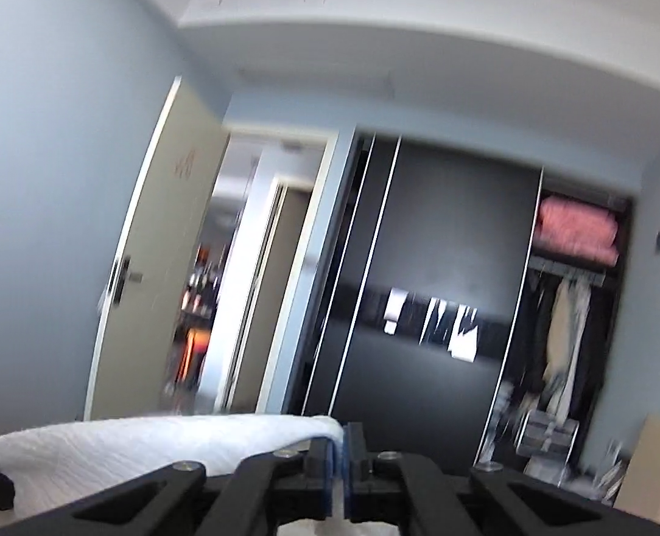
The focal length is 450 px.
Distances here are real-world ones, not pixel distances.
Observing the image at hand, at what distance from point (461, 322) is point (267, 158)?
97.77 inches

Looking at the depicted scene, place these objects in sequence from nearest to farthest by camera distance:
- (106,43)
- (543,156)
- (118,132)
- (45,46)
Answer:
1. (45,46)
2. (106,43)
3. (118,132)
4. (543,156)

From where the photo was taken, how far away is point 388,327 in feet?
8.781

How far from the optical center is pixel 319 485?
0.287 ft

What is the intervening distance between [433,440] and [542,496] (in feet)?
8.663

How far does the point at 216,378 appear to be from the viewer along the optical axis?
13.297ft

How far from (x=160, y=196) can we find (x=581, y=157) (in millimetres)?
2522

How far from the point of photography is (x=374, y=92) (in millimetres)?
2723

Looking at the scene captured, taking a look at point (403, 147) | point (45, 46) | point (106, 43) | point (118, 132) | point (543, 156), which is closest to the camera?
point (45, 46)

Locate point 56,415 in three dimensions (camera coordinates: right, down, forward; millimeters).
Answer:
(-1472, 740, 2035)

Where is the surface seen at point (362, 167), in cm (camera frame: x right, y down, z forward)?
(20.9, -65.8, 293.4)

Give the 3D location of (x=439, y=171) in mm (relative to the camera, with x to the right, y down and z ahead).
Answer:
(672, -608, 2752)

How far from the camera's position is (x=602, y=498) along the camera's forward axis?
58.83 inches

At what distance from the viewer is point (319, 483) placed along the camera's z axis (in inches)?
3.46

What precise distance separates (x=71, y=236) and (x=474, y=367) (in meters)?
2.297

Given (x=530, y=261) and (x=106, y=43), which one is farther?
(x=530, y=261)

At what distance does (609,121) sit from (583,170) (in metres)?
0.437

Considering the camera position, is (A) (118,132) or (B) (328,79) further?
(B) (328,79)

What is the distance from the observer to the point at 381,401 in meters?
2.595

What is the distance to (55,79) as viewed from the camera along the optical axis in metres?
1.727

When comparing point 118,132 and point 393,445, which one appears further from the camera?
point 393,445

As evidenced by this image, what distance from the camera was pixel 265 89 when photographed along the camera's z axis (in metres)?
3.032

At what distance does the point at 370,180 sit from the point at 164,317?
157.8 centimetres
